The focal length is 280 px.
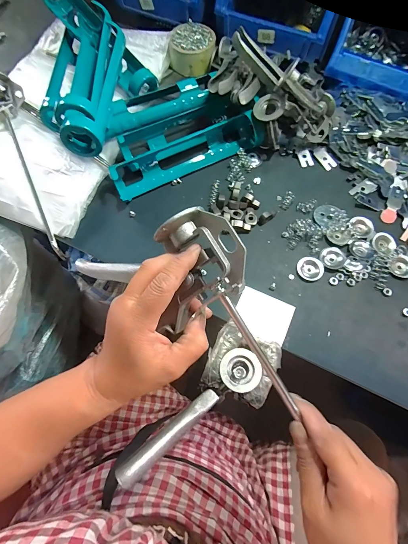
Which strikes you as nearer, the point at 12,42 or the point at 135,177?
the point at 135,177

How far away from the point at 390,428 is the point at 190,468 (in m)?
0.740

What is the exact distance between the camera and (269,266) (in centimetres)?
39.6

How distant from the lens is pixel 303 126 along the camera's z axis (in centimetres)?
44.9

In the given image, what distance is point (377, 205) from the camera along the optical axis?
0.424 meters

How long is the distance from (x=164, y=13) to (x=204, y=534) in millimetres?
820

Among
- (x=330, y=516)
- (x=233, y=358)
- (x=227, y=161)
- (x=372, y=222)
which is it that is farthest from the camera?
(x=227, y=161)

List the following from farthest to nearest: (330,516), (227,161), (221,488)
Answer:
(227,161)
(221,488)
(330,516)

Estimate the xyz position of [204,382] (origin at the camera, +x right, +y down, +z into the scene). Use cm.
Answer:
(0.1, 12.6, 32.0)

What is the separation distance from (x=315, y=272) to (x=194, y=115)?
1.084 ft

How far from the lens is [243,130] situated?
18.30 inches

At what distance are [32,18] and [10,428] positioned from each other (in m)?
0.839

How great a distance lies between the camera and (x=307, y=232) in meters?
0.402

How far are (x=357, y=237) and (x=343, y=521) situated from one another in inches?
12.82

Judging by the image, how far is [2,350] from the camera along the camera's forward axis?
433mm

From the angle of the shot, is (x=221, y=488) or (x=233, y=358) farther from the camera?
(x=221, y=488)

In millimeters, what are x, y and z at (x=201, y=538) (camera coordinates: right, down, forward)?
(-3, 283, 298)

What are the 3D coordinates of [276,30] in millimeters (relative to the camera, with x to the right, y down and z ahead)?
(126, -417, 480)

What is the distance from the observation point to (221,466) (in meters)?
0.412

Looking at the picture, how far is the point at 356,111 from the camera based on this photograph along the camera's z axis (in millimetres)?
473

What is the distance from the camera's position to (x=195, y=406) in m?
0.305

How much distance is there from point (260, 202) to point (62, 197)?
0.300 m

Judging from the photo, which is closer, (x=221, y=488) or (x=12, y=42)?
(x=221, y=488)
